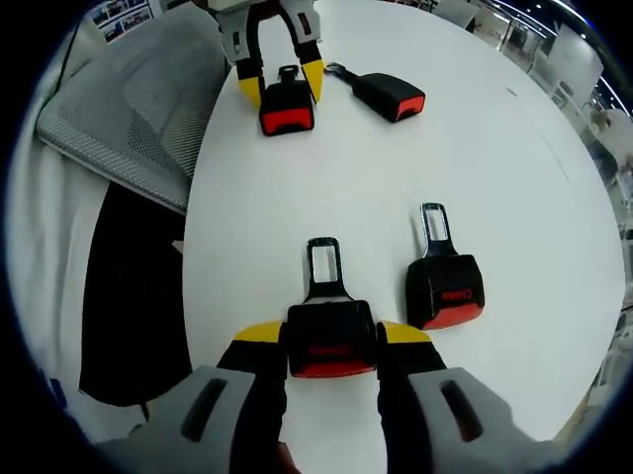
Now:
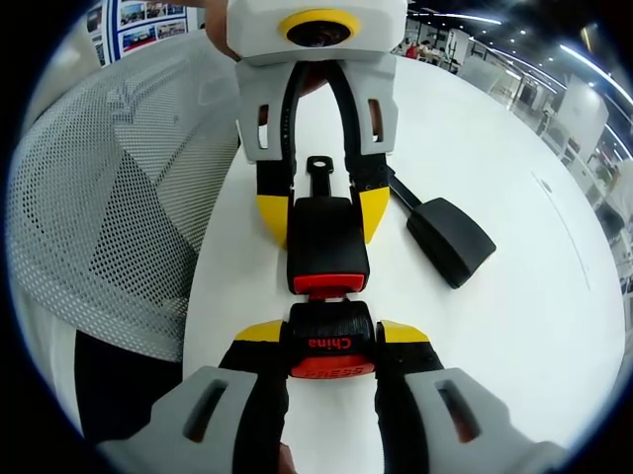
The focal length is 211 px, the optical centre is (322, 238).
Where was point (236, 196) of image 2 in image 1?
[224, 101]
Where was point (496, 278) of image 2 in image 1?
[441, 128]
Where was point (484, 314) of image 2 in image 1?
[431, 146]
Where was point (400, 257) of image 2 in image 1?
[347, 109]
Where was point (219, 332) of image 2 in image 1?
[215, 170]
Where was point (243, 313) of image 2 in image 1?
[233, 154]
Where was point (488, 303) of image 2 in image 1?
[434, 140]
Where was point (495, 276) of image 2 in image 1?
[440, 127]
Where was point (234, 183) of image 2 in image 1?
[222, 95]
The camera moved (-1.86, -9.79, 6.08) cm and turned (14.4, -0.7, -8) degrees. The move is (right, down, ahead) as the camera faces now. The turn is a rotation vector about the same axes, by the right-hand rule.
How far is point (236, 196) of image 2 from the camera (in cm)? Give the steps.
In image 1: (224, 101)
Lens distortion: too large to triangulate
Depth ≈ 19.9 cm
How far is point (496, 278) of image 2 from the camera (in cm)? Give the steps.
In image 1: (441, 128)
Lens distortion: too large to triangulate
Depth ≈ 15.5 cm
